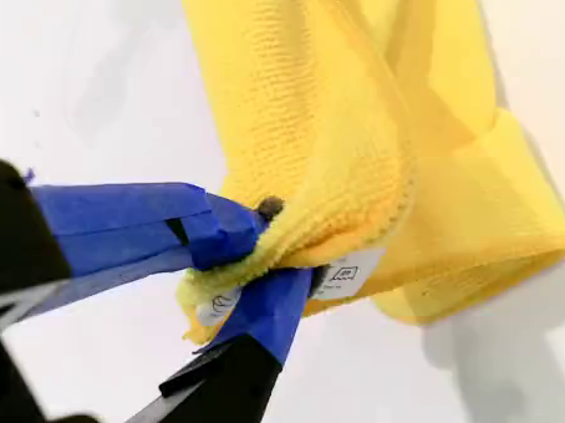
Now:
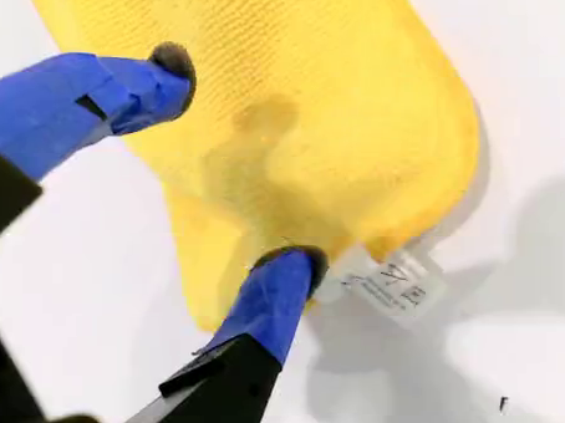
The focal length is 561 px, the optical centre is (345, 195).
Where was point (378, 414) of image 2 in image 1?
out of view
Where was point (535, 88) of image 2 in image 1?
out of view
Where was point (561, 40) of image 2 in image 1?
out of view
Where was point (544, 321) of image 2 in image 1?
out of view
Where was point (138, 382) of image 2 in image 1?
out of view
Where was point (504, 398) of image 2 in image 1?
out of view
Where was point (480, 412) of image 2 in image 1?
out of view
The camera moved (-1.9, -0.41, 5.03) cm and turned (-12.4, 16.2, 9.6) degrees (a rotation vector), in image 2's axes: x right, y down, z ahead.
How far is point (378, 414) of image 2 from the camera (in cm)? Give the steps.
In image 1: out of view, so can't triangulate
Depth: about 21.9 cm
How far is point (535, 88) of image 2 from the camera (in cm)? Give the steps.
In image 1: out of view, so can't triangulate
Depth: about 18.1 cm
